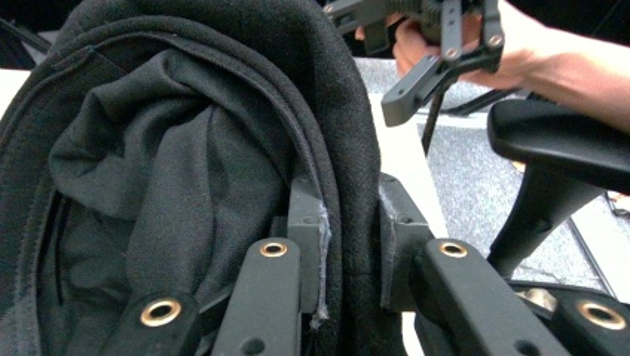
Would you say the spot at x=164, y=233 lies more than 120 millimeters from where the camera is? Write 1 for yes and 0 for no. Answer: 0
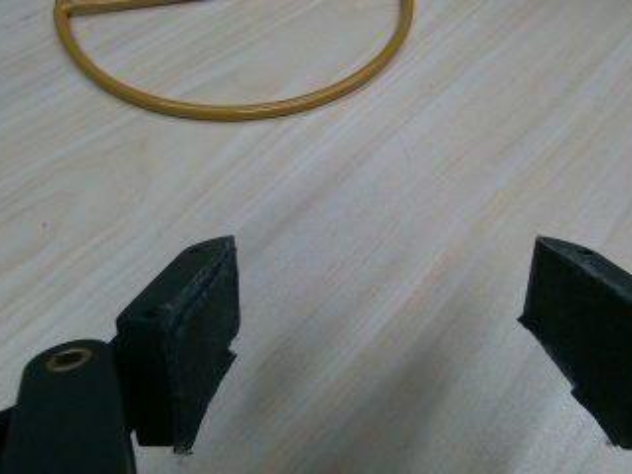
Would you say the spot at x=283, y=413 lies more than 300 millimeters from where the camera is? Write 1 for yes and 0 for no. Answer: 0
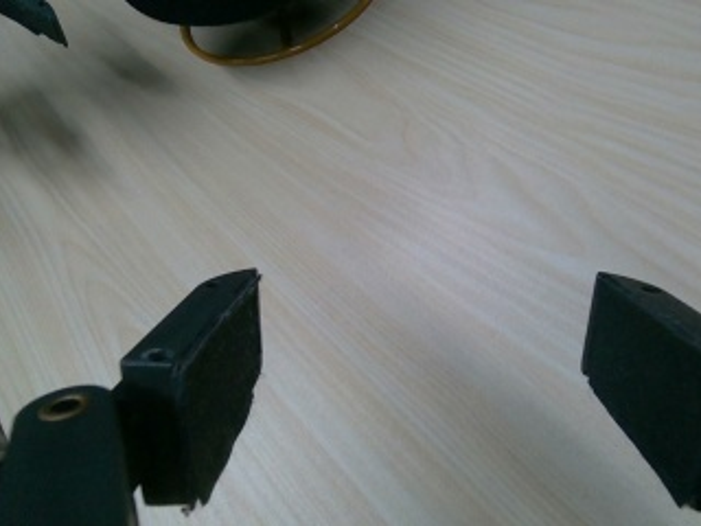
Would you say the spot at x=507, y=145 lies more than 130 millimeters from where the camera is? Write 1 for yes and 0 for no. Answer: 1
